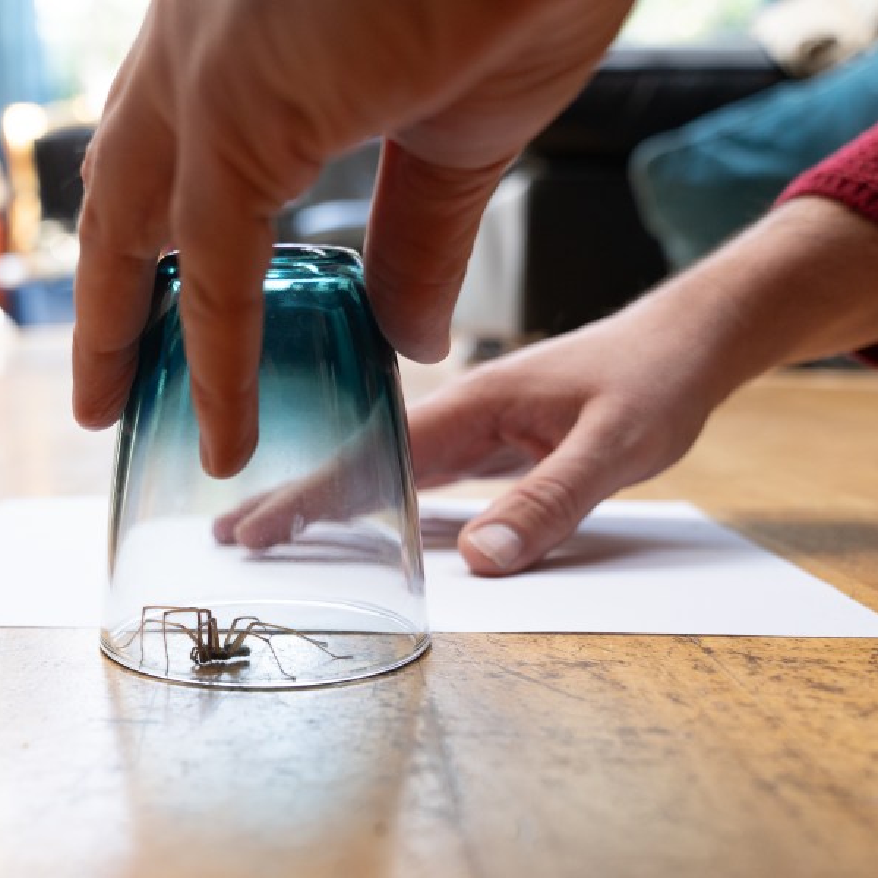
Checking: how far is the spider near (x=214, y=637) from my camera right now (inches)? 16.5 inches
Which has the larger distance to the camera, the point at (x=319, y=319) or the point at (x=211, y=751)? the point at (x=319, y=319)
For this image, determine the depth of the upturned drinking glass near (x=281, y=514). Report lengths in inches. 17.0 inches
